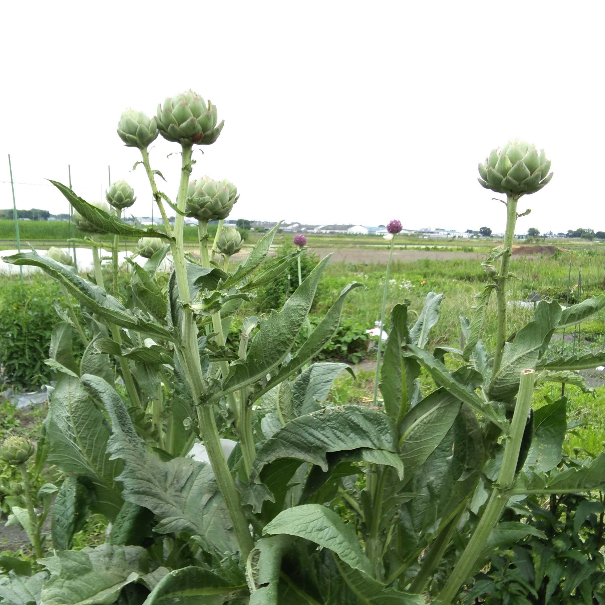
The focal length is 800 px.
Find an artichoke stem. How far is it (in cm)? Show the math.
Pixel: (502, 284)
Edge pixels: (489, 389), (511, 195)
Size in the image = sqrt((511 - 489)**2 + (389 - 195)**2) = 195 px
Actual size ~ 33.3 cm
Depth = focal length * actual size / size in the image = 800 * 33.3 / 195 = 136.6 cm
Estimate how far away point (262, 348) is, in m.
1.296
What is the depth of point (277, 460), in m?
1.330
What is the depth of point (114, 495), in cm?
150.9
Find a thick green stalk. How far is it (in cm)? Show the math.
Pixel: (198, 378)
Edge pixels: (183, 145), (244, 556)
Size in the image = sqrt((244 - 183)**2 + (556 - 145)**2) = 416 px
Actual size ~ 68.1 cm
Depth = focal length * actual size / size in the image = 800 * 68.1 / 416 = 131.0 cm
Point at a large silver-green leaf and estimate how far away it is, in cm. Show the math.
Pixel: (165, 480)
Edge pixels: (81, 377), (231, 551)
Size in the image = sqrt((231 - 81)**2 + (551 - 377)**2) = 230 px
Actual size ~ 40.2 cm
Depth = focal length * actual size / size in the image = 800 * 40.2 / 230 = 139.8 cm
